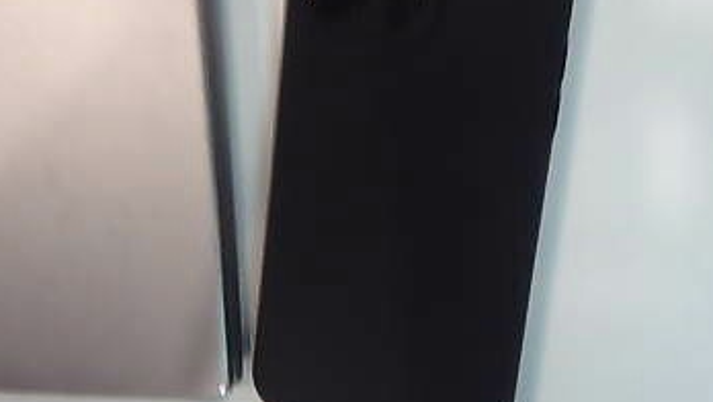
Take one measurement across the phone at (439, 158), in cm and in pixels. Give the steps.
Actual size ≈ 7.4 cm
Edge pixels: (275, 139), (545, 171)
Size in pixels = √((545 - 275)² + (171 - 139)²) = 272 px
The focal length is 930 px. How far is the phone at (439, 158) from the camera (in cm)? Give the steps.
Depth = focal length · actual size / size in pixels = 930 · 7.4 / 272 = 25.3 cm
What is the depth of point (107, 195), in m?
0.267
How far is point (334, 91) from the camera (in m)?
0.250
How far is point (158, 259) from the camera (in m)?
0.268
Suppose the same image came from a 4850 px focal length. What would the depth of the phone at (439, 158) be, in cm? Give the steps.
Depth = focal length · actual size / size in pixels = 4850 · 7.4 / 272 = 131.9 cm
